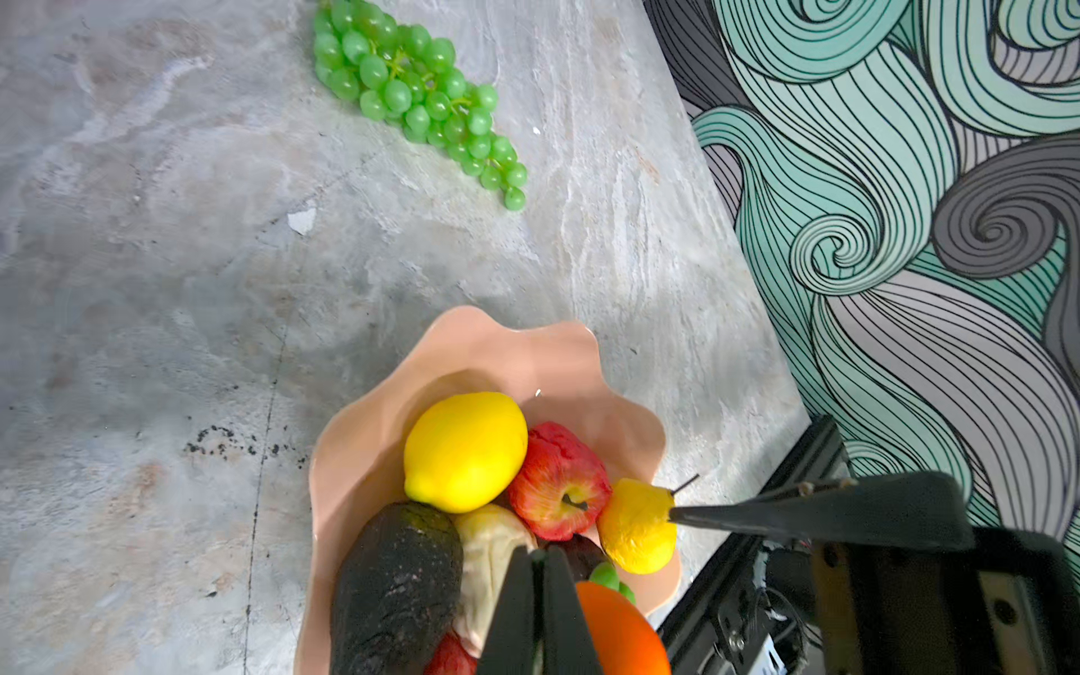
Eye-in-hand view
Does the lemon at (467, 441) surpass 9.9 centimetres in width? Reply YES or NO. NO
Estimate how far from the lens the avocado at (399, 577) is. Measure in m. Looks like 0.161 metres.
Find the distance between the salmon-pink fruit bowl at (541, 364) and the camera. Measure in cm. 28.5 centimetres from the camera.
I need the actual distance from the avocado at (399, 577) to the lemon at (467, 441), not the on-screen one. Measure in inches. Straight line: 2.6 inches.
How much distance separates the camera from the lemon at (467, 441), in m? Roughly 0.206 metres from the viewpoint.
